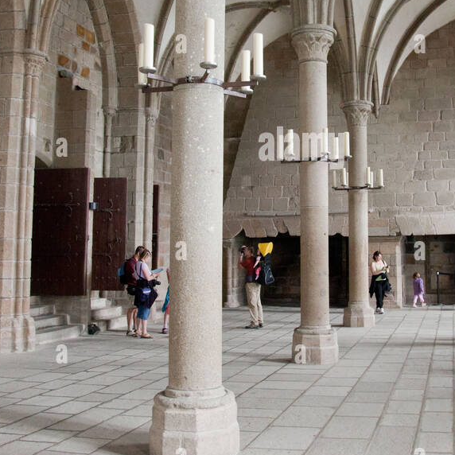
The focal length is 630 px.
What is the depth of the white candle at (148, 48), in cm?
379.1
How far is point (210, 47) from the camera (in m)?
3.836
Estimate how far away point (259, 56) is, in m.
4.211
